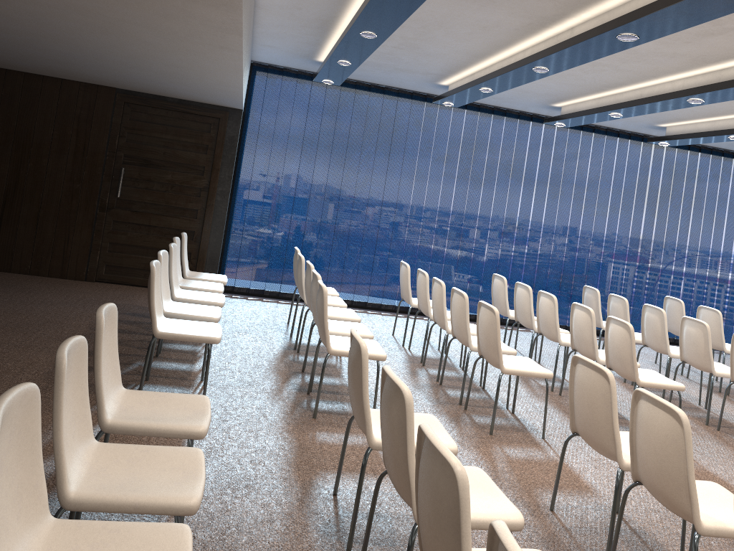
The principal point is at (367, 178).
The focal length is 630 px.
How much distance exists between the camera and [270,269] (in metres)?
8.52

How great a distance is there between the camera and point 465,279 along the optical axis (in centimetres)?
909

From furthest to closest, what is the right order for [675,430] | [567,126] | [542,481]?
[567,126]
[542,481]
[675,430]

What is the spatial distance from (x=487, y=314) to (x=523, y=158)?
494 cm

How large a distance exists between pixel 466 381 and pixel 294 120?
4285mm

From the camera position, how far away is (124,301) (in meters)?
7.05

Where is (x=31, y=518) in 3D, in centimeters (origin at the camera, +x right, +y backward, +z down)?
(-94, -176, 95)

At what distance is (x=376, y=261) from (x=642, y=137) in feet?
14.9

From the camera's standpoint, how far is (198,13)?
12.0 ft

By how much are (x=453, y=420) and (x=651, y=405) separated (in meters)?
2.25

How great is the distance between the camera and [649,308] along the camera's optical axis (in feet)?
21.4

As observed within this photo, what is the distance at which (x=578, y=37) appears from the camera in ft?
15.4

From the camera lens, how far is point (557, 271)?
9.36 m

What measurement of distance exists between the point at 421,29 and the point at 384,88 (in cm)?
307

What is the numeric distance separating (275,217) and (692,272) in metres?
6.50

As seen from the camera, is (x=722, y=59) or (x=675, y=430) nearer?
(x=675, y=430)

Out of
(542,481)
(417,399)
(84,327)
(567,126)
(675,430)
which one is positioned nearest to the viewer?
(675,430)

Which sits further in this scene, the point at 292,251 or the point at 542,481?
the point at 292,251

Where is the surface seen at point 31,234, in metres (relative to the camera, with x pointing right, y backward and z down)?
(-4.12, -7.73, 0.69)

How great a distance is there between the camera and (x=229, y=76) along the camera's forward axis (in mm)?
5735

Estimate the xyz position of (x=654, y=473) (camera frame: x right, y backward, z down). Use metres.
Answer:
(1.21, -2.65, 1.24)

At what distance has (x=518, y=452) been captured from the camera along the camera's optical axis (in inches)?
167

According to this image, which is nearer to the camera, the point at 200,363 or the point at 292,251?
the point at 200,363
